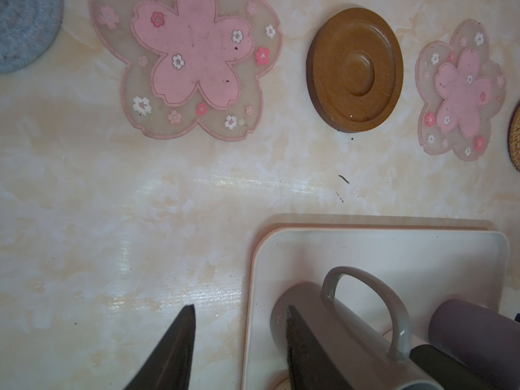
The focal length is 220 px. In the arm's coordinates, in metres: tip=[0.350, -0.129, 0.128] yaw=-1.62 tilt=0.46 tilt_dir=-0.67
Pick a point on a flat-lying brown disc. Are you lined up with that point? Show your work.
Flat-lying brown disc: at (353, 56)
Going straight down, the gripper lands at: (207, 236)
Gap right in the image ≈ 0.148 m
Gap up in the image ≈ 0.164 m
Image right, in the arm's axes = (cos(yaw), sin(yaw)) = (cos(-1.62), sin(-1.62)) = (-0.049, -0.999)
Image up, in the arm's axes = (-sin(yaw), cos(yaw)) = (0.999, -0.049)
Move = gap right * image right + gap up * image up = 0.148 * (-0.049, -0.999) + 0.164 * (0.999, -0.049) = (0.157, -0.156) m
New position = tip + move = (0.350, -0.129) + (0.157, -0.156) = (0.507, -0.285) m
Distance to move = sqrt(0.157^2 + (-0.156)^2) = 0.221 m
Lined up (within 0.02 m)? 0.221 >= 0.02, so no
